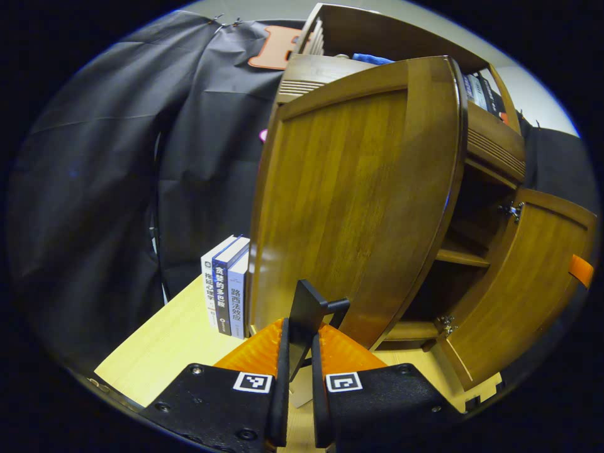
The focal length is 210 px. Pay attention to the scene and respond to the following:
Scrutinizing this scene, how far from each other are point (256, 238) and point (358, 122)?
0.822 feet

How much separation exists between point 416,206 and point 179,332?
1.811 ft

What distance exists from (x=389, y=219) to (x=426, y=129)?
60 mm

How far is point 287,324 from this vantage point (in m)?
0.122

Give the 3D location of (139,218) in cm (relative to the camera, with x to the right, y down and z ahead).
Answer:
(-48.9, -2.8, 46.1)

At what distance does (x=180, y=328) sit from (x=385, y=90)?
24.00 inches

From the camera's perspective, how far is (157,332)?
33.4 cm

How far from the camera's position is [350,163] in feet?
0.459

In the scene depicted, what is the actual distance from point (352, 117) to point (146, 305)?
880 mm

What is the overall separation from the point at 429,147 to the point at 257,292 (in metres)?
0.352

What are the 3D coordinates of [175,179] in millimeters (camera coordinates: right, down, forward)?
(-385, -163, 513)

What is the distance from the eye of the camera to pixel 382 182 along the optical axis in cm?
11.4

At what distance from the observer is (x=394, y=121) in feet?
0.328

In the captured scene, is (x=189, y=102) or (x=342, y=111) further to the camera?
(x=189, y=102)

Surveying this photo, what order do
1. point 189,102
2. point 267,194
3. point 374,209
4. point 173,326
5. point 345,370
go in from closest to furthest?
point 345,370
point 374,209
point 267,194
point 173,326
point 189,102

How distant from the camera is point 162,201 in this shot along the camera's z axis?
0.510 meters

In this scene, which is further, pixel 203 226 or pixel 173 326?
pixel 203 226

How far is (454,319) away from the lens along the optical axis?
0.361 metres

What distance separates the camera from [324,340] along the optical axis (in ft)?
0.318

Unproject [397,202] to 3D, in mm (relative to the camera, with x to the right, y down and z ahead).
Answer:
(51, -14, 99)

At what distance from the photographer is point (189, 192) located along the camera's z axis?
0.559 m

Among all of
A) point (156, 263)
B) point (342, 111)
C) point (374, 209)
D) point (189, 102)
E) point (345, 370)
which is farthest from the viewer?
point (156, 263)

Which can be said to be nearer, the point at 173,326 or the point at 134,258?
the point at 173,326
